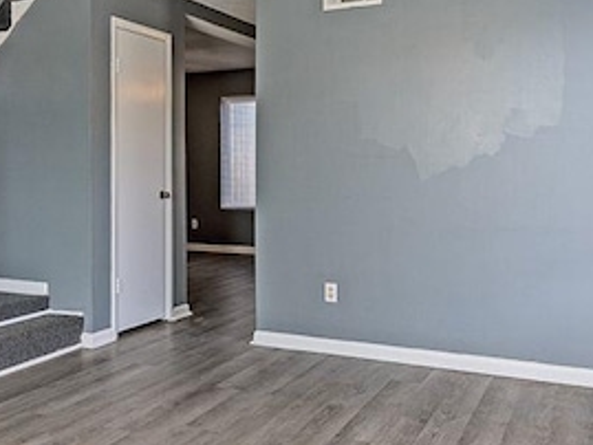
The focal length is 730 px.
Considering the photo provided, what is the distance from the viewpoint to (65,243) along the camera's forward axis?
461cm

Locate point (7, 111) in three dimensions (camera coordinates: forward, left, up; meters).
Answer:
(4.75, 1.99, 0.77)

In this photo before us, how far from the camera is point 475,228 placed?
14.2ft

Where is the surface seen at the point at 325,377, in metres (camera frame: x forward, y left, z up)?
(4.13, -0.13, -0.84)

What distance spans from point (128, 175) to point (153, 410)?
1950 mm

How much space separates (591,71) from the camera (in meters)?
4.03

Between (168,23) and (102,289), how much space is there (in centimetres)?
207

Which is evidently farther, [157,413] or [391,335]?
[391,335]

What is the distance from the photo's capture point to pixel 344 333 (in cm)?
465

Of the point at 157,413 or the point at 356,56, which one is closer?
the point at 157,413

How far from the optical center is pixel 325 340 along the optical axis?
4695mm

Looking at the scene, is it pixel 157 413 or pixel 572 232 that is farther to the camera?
pixel 572 232

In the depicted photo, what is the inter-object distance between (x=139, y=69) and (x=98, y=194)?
1003mm

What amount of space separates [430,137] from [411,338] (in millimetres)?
1185

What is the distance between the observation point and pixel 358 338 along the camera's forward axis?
4621 mm

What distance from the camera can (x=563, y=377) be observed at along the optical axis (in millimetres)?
4179

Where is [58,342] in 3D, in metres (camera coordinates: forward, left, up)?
(4.37, 1.47, -0.74)

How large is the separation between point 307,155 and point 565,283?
161 centimetres

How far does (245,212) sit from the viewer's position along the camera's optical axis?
9.73 metres

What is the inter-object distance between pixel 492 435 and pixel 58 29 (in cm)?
344

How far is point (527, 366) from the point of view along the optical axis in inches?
168
